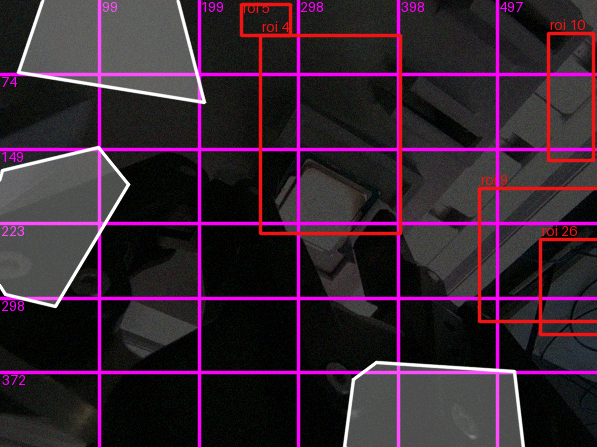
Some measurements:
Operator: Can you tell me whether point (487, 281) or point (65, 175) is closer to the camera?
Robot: point (65, 175)
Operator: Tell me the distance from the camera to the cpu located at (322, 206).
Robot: roughly 0.147 m
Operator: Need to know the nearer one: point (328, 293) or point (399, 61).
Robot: point (399, 61)
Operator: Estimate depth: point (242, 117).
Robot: roughly 0.142 m
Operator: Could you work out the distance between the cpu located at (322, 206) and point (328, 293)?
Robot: roughly 0.059 m
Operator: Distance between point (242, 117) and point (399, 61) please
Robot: roughly 0.061 m
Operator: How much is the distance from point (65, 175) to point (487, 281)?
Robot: roughly 0.208 m
